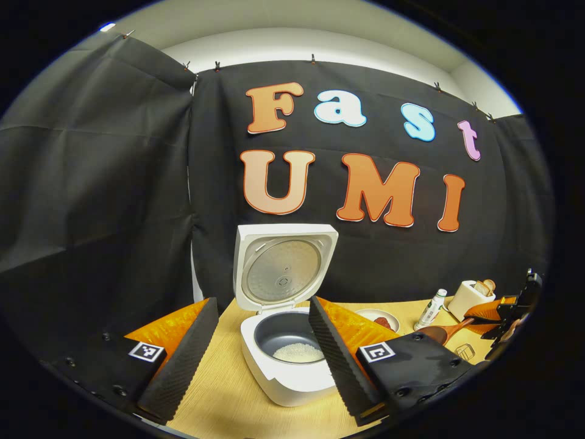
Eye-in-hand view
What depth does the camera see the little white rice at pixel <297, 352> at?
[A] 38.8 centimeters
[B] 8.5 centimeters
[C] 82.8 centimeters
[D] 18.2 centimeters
[A] 38.8 centimeters
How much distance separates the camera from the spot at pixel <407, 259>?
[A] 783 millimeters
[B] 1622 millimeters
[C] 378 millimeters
[A] 783 millimeters
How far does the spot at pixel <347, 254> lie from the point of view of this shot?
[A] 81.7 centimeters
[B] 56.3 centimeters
[A] 81.7 centimeters
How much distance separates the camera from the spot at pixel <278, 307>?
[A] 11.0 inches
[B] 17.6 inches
[B] 17.6 inches
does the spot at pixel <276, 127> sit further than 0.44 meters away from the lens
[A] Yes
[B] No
[A] Yes
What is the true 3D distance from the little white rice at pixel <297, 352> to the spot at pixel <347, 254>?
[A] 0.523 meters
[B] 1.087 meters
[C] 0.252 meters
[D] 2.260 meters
[A] 0.523 meters
